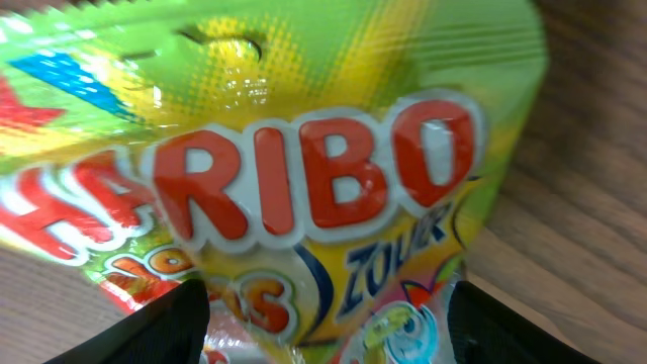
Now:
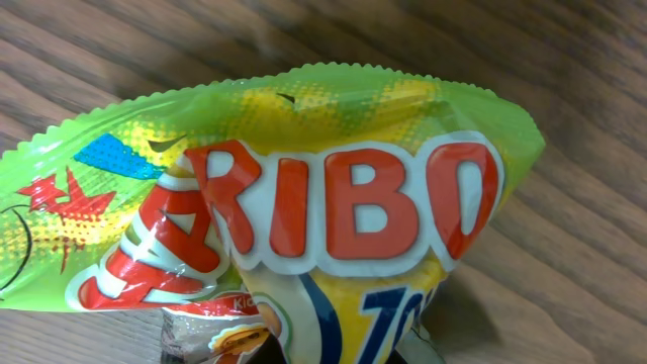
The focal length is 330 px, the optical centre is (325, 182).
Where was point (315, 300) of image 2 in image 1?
moved
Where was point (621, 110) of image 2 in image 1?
[619, 121]
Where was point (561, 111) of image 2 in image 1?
[561, 122]
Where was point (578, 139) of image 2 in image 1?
[579, 148]
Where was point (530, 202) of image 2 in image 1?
[532, 210]
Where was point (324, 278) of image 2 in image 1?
moved
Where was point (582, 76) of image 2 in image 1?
[581, 88]
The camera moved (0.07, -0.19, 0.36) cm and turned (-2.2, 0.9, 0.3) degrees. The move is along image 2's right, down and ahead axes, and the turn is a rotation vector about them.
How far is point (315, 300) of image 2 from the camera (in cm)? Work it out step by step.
In image 1: it moved, so can't triangulate
Estimated depth ≈ 6.3 cm
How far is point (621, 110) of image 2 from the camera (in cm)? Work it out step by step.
In image 1: (619, 121)
Lens distortion: small
Without the rotation = (619, 121) rotated by (2.2, -0.9, -0.3) degrees = (612, 107)
Parallax in x = 612 − 621 = -9 px, too small to triangulate
Estimated depth ≈ 9.9 cm
